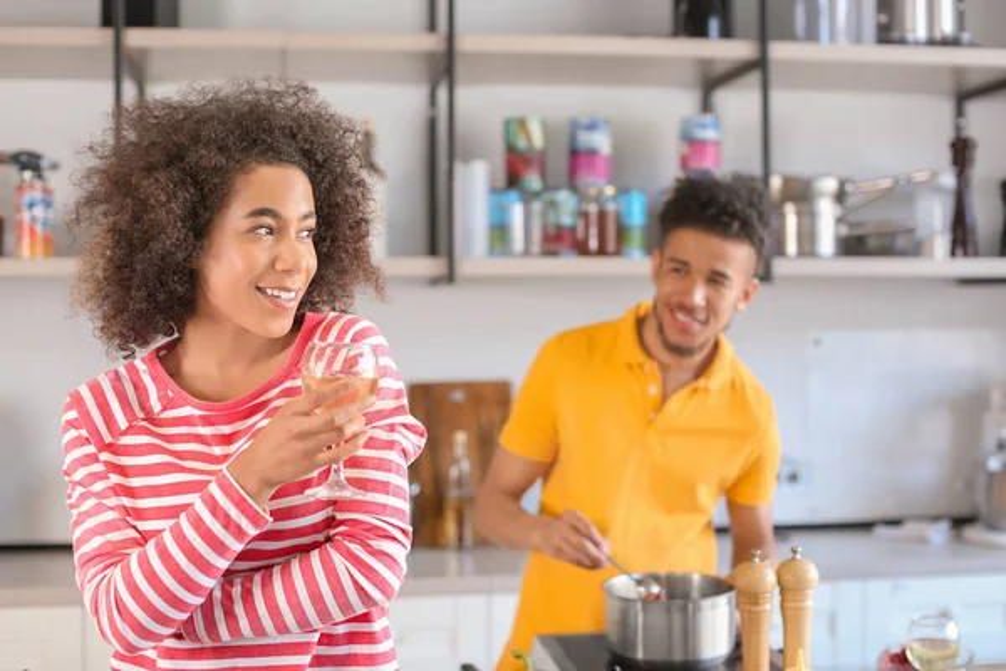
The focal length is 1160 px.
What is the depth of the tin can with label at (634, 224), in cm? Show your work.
Opposite edges: (632, 189), (632, 257)
Actual size: about 15.1 cm
Size in pixels = 257 - 189 = 68 px
Depth = focal length * actual size / size in pixels = 1160 * 15.1 / 68 = 257.6 cm
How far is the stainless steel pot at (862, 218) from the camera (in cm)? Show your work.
Opposite edges: (774, 214), (949, 213)
Actual size: about 40.5 cm
Size in pixels = sqrt((949 - 774)^2 + (214 - 213)^2) = 175 px
Depth = focal length * actual size / size in pixels = 1160 * 40.5 / 175 = 268.5 cm
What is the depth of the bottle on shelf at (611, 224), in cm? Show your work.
Opposite edges: (609, 184), (609, 255)
Actual size: about 15.6 cm
Size in pixels = 255 - 184 = 71 px
Depth = focal length * actual size / size in pixels = 1160 * 15.6 / 71 = 254.9 cm
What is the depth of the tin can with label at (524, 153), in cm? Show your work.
Opposite edges: (523, 116), (527, 191)
Actual size: about 17.3 cm
Size in pixels = sqrt((527 - 523)^2 + (191 - 116)^2) = 75 px
Depth = focal length * actual size / size in pixels = 1160 * 17.3 / 75 = 267.6 cm
